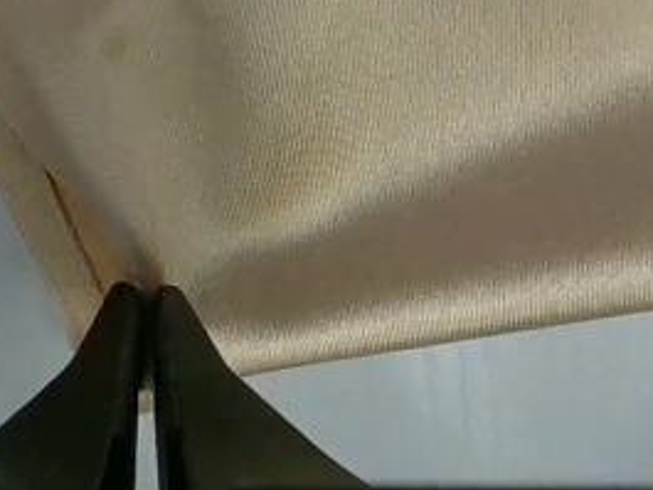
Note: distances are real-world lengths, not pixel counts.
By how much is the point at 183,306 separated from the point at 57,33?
0.041 metres

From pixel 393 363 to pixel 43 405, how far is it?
0.093 meters

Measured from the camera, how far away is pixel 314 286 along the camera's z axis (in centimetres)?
15.6

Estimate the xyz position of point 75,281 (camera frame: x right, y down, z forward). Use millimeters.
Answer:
(-40, 6, 150)

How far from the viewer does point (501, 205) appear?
15.0 cm

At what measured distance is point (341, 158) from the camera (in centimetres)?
13.9

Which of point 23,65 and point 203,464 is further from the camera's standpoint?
point 23,65

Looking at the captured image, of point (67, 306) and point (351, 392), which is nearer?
point (67, 306)

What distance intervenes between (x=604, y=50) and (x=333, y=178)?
0.040m

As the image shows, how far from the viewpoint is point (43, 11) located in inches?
4.55

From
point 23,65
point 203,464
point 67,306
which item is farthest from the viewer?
point 67,306

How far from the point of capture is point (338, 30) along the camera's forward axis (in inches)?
4.89

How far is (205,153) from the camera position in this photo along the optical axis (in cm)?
13.5

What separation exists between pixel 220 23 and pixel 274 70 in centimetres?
1.0

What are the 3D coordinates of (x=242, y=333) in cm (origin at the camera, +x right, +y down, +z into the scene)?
(-1.4, 1.5, 16.2)

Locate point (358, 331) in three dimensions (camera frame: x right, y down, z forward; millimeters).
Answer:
(5, 14, 165)

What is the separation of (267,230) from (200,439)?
0.202ft

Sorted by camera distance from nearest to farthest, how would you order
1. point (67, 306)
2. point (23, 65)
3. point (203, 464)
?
1. point (203, 464)
2. point (23, 65)
3. point (67, 306)

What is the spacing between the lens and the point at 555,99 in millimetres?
137

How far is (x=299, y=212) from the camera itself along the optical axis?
0.145 metres

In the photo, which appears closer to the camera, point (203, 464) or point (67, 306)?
point (203, 464)

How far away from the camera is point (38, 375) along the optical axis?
0.169 metres
